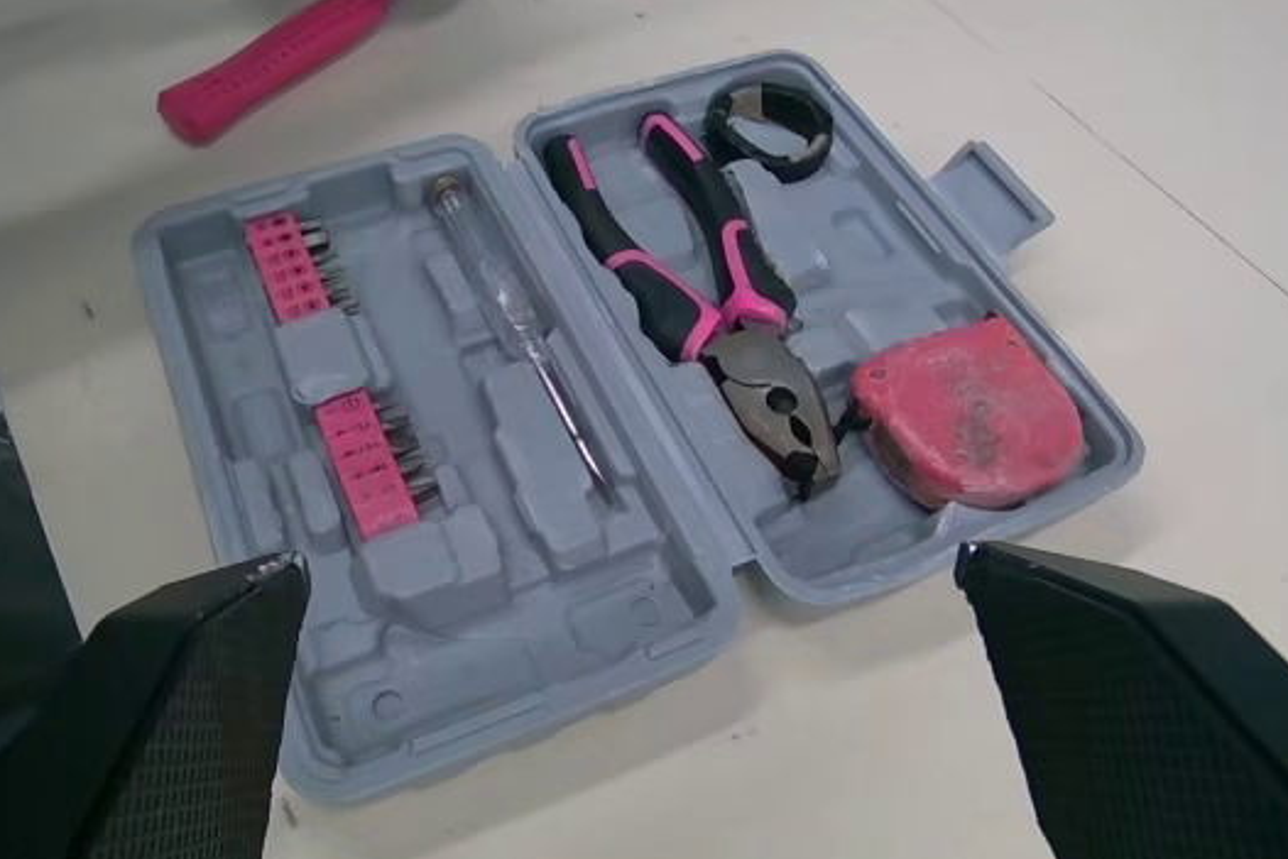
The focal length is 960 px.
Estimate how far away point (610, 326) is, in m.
0.299
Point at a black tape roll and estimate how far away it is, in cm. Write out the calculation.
Pixel: (784, 106)
Edge pixels: (709, 113), (830, 145)
Apparent size = sqrt((830 - 709)**2 + (145 - 113)**2) = 125 px
True size ~ 4.5 cm
Distance from the camera = focal length * true size / apparent size = 960 * 4.5 / 125 = 34.6 cm
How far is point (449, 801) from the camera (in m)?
0.240
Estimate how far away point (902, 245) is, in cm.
32.9
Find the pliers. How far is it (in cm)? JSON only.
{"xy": [767, 385], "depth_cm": 28.8}
